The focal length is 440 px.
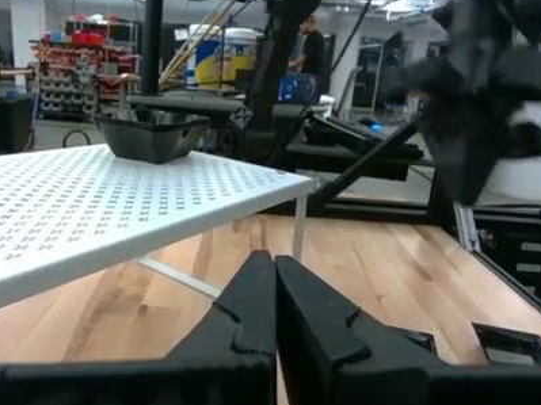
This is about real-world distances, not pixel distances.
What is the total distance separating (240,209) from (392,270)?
340mm

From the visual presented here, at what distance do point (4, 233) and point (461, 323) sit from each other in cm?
45.1

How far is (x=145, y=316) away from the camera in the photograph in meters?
0.430

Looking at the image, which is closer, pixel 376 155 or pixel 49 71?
pixel 376 155

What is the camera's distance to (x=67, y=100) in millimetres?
3738

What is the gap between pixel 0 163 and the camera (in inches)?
13.83

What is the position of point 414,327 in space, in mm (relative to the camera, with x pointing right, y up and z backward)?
(150, -131, -474)

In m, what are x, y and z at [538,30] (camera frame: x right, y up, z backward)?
(0.218, 0.141, -0.371)

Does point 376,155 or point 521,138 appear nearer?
point 521,138

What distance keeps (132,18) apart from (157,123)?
4.027 metres

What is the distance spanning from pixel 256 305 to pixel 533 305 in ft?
1.872

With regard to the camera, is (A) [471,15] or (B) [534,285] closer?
(A) [471,15]

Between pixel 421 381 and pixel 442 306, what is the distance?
0.522 metres

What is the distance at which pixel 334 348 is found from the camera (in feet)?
0.212

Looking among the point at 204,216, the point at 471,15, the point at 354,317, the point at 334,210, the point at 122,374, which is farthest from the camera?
the point at 334,210

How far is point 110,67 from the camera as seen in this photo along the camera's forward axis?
373.7 centimetres

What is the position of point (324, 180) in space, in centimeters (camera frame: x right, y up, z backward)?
(10.4, 4.2, -86.7)

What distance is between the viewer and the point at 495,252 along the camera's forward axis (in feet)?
2.540

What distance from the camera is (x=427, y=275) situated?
59.0 cm

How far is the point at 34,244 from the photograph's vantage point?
0.706 ft

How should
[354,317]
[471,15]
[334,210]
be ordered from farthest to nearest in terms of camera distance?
[334,210], [471,15], [354,317]

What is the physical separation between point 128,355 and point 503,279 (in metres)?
0.489

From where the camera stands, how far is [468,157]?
38.4cm
